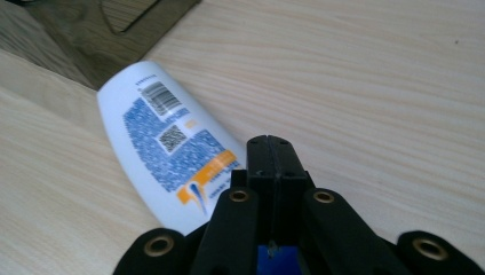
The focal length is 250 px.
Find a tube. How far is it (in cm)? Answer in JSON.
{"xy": [166, 142], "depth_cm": 13.4}
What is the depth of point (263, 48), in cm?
21.8
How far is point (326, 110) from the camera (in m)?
0.181
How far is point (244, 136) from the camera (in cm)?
17.4
